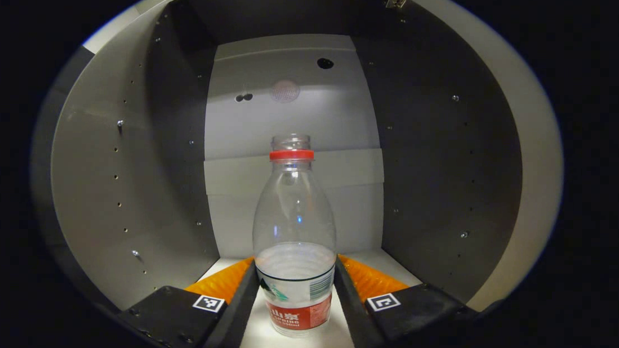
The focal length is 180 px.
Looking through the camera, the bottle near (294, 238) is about 10.5 centimeters away.
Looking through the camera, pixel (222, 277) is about 9.5 centimeters away.
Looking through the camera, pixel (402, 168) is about 27.7 centimeters away.
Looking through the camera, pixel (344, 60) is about 36.7 centimeters away.
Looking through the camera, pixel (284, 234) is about 10.5 centimeters away.
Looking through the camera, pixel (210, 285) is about 8.1 centimeters away.
